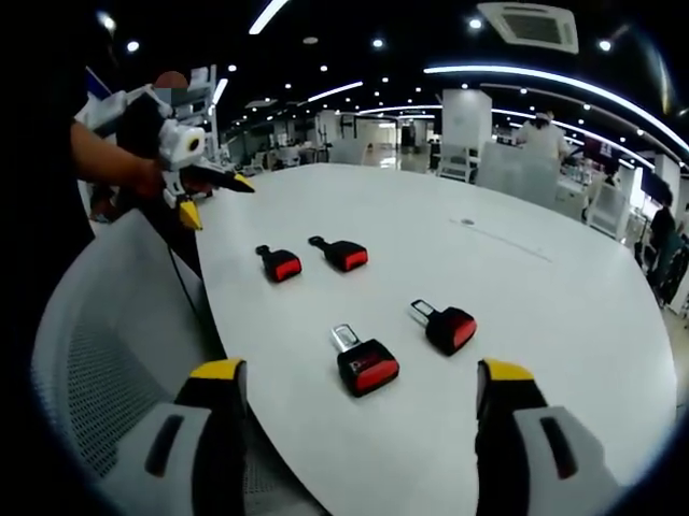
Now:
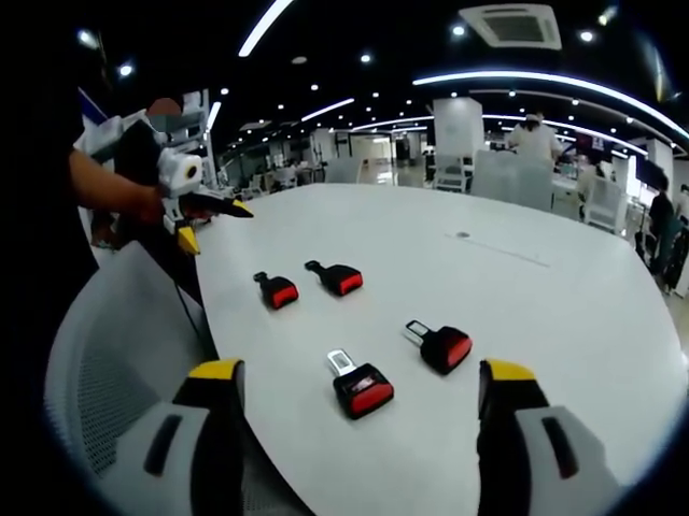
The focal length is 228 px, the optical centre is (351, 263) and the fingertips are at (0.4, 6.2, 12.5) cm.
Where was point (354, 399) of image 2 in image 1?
[359, 376]
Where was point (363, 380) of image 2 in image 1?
[368, 356]
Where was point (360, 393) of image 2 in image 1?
[364, 370]
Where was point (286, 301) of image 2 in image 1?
[289, 275]
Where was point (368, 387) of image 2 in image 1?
[374, 364]
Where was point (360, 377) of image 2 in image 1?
[365, 354]
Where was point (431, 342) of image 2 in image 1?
[436, 322]
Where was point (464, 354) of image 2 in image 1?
[469, 336]
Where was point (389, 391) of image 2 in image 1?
[394, 369]
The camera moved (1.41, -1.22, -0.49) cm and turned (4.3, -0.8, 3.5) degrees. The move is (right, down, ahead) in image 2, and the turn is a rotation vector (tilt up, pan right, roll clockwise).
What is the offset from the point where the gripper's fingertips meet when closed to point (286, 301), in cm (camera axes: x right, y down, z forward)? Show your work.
Same point in image 1: (289, 275)
Lens distortion: small
With the camera's turn undone = (289, 275) rotated by (-4.3, 0.8, -3.5) degrees = (293, 296)
Disparity in x = 293 - 286 = 7 px, too small to triangulate
Estimated depth ≈ 36.5 cm
Right of the camera ≈ -10.8 cm
Down from the camera ≈ 6.4 cm
From the fingertips = (right, down, depth) - fingertips = (-10.8, 6.4, 36.5) - (0.4, 6.2, 12.5) = (-11.2, 0.2, 24.0) cm
Between the fingers? no
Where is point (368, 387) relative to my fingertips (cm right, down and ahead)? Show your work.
Same point in image 1: (374, 364)
Lens distortion: large, but it mostly cancels out here
With the camera's turn undone = (374, 364) rotated by (-4.3, 0.8, -3.5) degrees = (385, 384)
Disparity in x = 385 - 368 = 17 px
Pixels from centre = 385 - 351 = 34 px
Depth = (focal length * move right - pixels from centre * move ahead) / disparity = (228 * 1.41 - 34 * (-0.49)) / 17 = (321.48 - (-16.66)) / 17 = 338.14 / 17 = 19.9 cm
Right of the camera ≈ 1.7 cm
Down from the camera ≈ 12.2 cm
From the fingertips = (right, down, depth) - fingertips = (1.7, 12.2, 19.9) - (0.4, 6.2, 12.5) = (1.3, 6.0, 7.4) cm
Between the fingers? no
